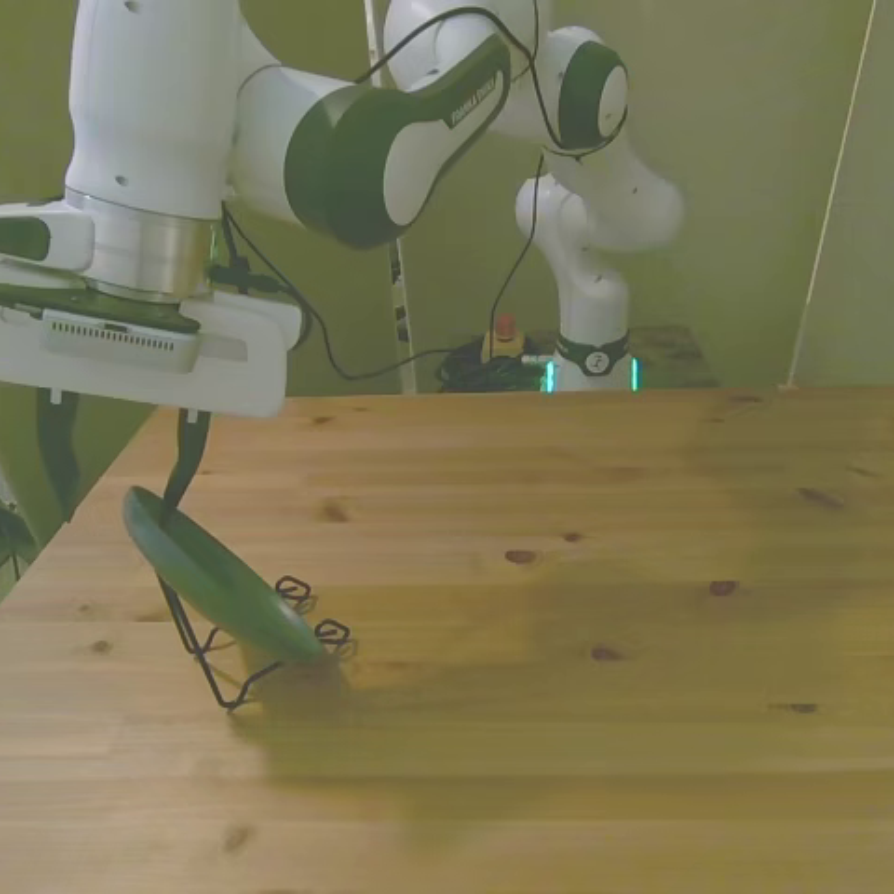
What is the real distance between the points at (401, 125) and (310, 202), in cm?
7.1
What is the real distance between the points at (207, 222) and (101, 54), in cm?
9.6
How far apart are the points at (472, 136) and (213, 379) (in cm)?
25.8
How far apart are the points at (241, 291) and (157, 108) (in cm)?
11.8
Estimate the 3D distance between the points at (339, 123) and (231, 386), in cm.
18.1
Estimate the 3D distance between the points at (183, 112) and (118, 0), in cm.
5.7
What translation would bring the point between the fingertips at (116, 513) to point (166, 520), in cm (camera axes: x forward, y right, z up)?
0.0, 3.6, -0.5
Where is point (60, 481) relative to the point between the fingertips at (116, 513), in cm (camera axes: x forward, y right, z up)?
-3.0, -2.2, 2.4
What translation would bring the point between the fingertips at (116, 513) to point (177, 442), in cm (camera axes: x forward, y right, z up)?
-2.0, 5.2, 5.0
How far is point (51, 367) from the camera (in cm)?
45.0
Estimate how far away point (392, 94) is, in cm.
43.5
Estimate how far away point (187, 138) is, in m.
0.40
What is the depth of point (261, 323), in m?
0.47
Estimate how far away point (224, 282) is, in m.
0.47
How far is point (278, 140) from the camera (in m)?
0.44
